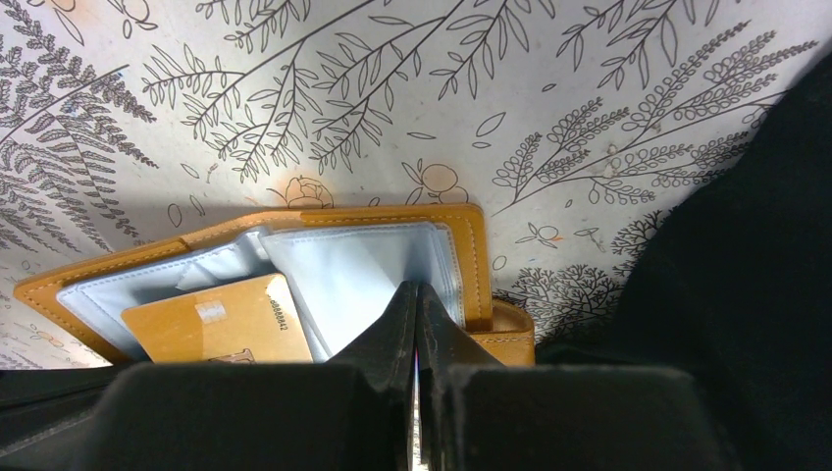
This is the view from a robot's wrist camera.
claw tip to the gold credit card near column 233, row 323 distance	2.7in
